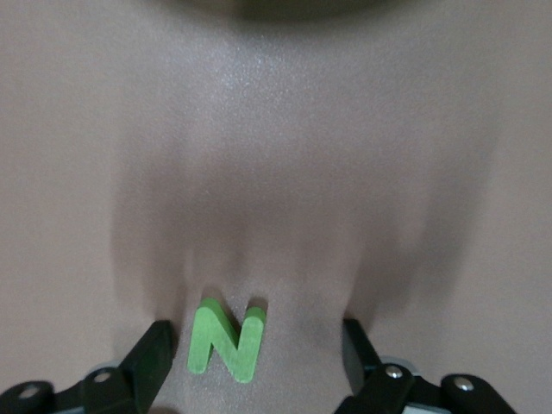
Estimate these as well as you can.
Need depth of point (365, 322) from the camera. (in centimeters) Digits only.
14.5
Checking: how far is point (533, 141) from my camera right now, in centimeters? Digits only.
13.0
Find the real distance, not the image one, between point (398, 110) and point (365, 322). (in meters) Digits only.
0.089
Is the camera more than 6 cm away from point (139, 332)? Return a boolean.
True
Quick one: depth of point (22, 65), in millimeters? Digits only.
130
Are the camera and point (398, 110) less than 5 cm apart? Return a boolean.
False
